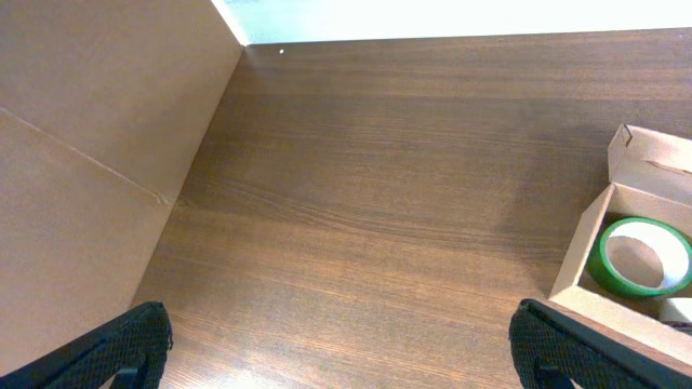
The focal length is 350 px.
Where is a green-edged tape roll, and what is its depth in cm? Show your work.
Pixel: (640, 228)
Endpoints: (639, 217), (639, 296)
Apparent span = 296 - 217 = 79 px
Actual span ≈ 9.3 cm
Depth = focal length * actual span / apparent span = 350 * 9.3 / 79 = 41.2 cm
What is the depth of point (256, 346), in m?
0.529
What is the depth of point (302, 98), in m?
0.719
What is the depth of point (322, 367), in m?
0.490
